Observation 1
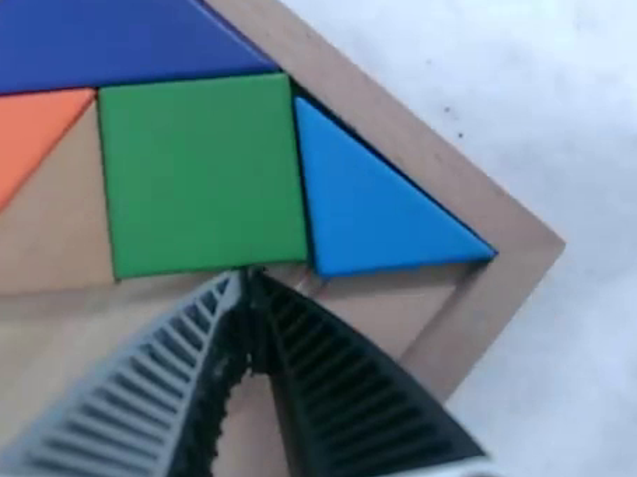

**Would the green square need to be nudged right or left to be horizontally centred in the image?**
right

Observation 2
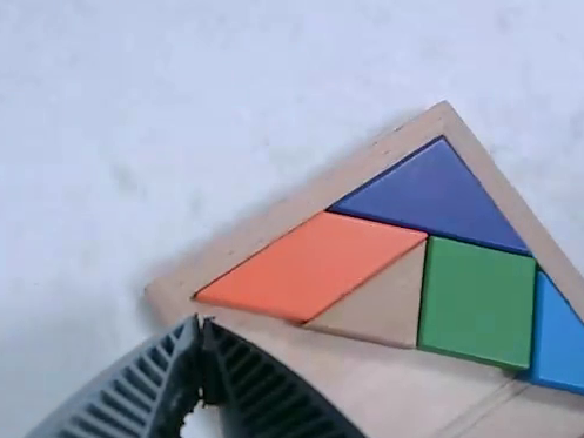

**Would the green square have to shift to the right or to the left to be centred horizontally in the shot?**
left

